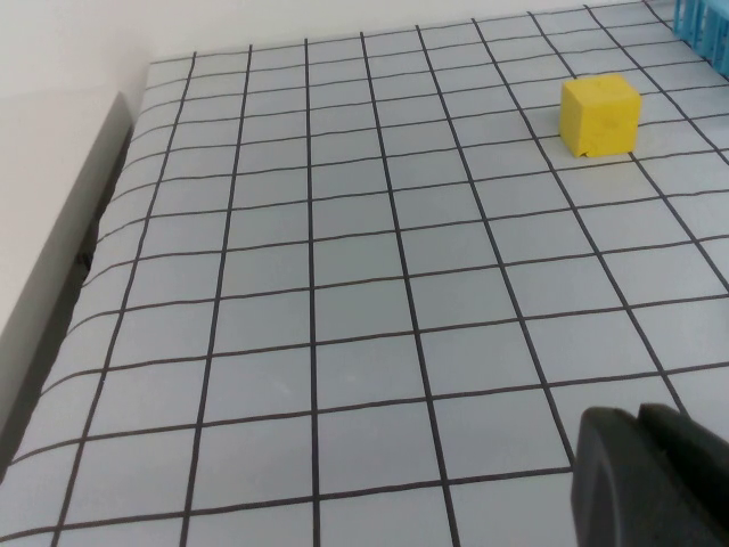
How wide is the yellow cube, for grasping purposes?
4.8 centimeters
Camera distance of the yellow cube?
42.3 centimeters
